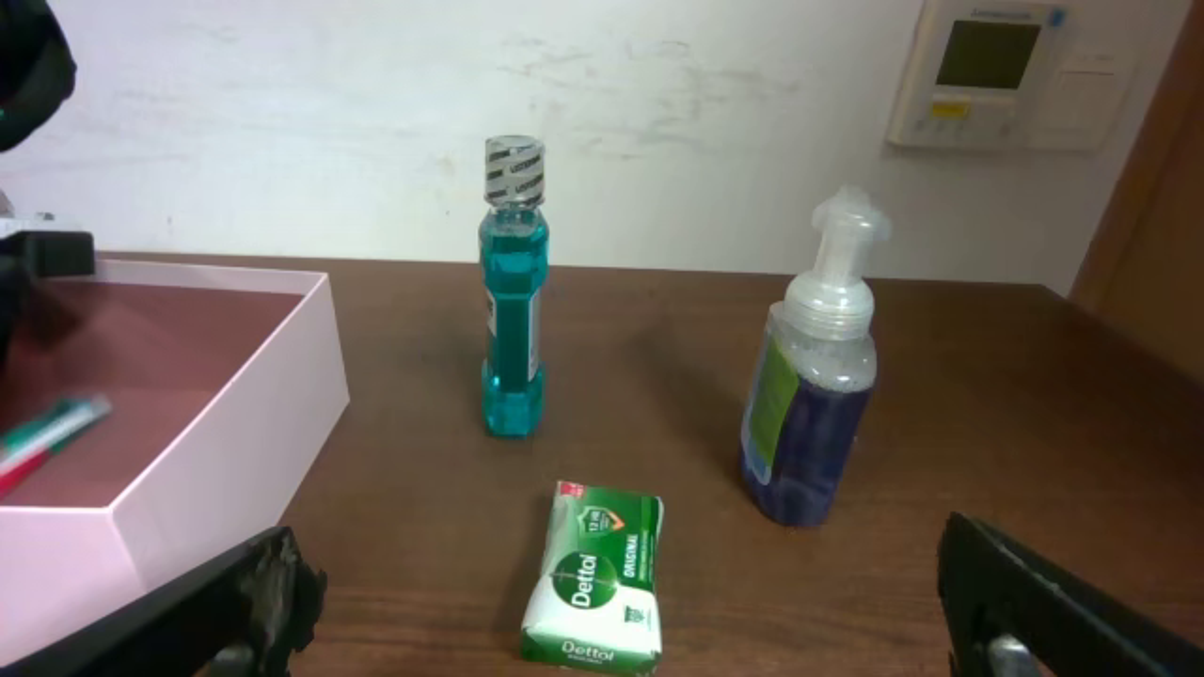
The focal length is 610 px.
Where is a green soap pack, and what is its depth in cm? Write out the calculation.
Position in the image: (591, 621)
Opposite edges: (543, 570), (654, 588)
Apparent size = sqrt((654 - 543)^2 + (588 - 570)^2) = 112 px
Actual size ≈ 4.8 cm
Depth = focal length * actual size / apparent size = 610 * 4.8 / 112 = 26.1 cm
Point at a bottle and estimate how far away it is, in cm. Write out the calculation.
Position in the image: (817, 367)
Opposite edges: (764, 342), (875, 370)
Apparent size = sqrt((875 - 764)^2 + (370 - 342)^2) = 114 px
Actual size ≈ 5.5 cm
Depth = focal length * actual size / apparent size = 610 * 5.5 / 114 = 29.4 cm
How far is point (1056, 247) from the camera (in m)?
0.651
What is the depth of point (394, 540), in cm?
30.9
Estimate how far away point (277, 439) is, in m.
0.308
